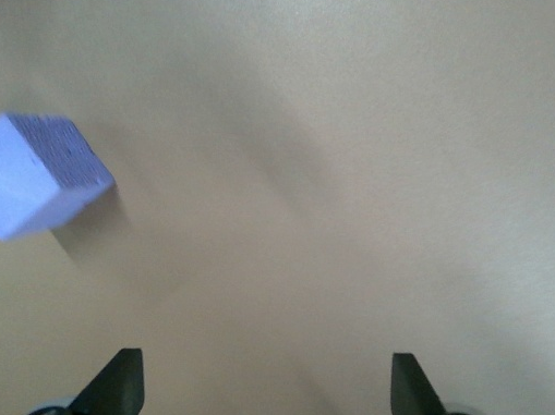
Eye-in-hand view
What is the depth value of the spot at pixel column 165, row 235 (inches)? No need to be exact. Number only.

13

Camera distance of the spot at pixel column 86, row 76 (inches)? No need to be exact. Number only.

12

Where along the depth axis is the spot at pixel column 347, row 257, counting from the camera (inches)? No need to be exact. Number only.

11

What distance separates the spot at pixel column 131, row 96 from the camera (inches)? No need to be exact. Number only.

12

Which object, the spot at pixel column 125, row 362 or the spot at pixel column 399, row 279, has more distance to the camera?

spot at pixel column 399, row 279

